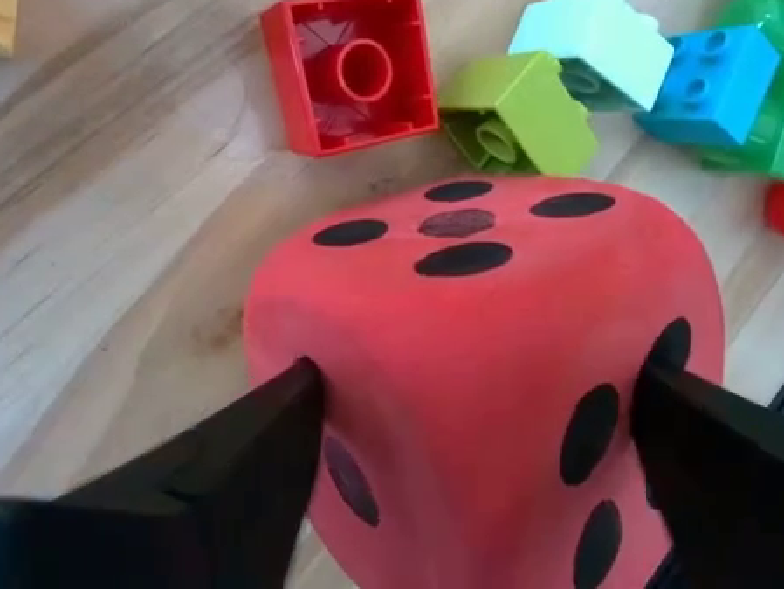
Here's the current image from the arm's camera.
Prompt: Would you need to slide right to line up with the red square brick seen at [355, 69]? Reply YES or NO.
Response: NO.

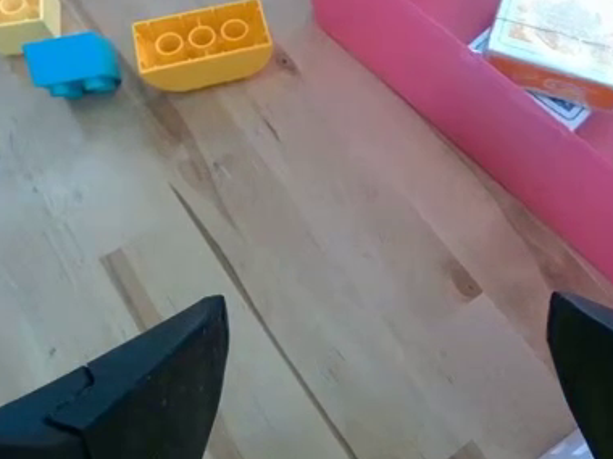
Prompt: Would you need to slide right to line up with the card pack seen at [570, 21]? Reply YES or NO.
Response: YES.

